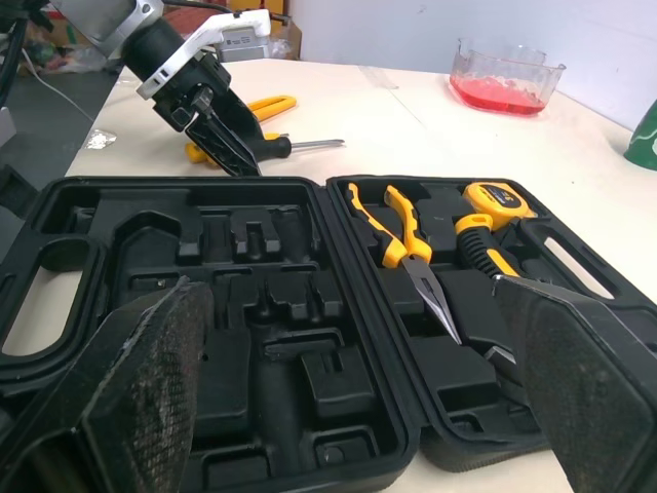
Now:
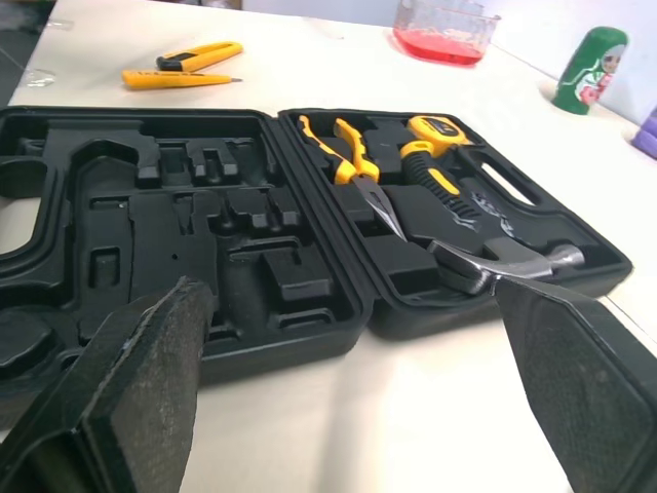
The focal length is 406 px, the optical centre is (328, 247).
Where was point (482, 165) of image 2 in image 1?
[549, 244]
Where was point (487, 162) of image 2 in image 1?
[554, 239]
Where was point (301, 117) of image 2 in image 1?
[350, 185]
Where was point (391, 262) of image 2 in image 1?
[442, 375]
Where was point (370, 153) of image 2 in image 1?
[422, 228]
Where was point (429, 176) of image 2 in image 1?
[487, 258]
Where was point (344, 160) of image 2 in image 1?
[394, 238]
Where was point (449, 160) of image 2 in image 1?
[510, 236]
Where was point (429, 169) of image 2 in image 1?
[488, 250]
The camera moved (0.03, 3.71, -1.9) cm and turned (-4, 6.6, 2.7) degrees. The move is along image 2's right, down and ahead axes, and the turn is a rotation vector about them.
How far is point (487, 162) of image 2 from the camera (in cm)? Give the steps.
Same point in image 1: (554, 239)
Lens distortion: small
With the camera's turn undone = (554, 239) rotated by (4, -6.6, -2.7) degrees = (496, 203)
Disparity in y = 203 - 162 = 41 px
Pixels from centre = 203 - 247 = -44 px
Depth = (focal length * move down - pixels from centre * move ahead) / disparity = (406 * 3.71 - (-44) * (-1.9)) / 41 = (1506.26 - 83.6) / 41 = 1422.66 / 41 = 34.7 cm
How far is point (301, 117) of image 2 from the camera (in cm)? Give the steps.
Same point in image 1: (350, 185)
Lens distortion: small
With the camera's turn undone = (350, 185) rotated by (4, -6.6, -2.7) degrees = (299, 156)
Disparity in y = 156 - 117 = 39 px
Pixels from centre = 156 - 247 = -91 px
Depth = (focal length * move down - pixels from centre * move ahead) / disparity = (406 * 3.71 - (-91) * (-1.9)) / 39 = (1506.26 - 172.9) / 39 = 1333.36 / 39 = 34.2 cm
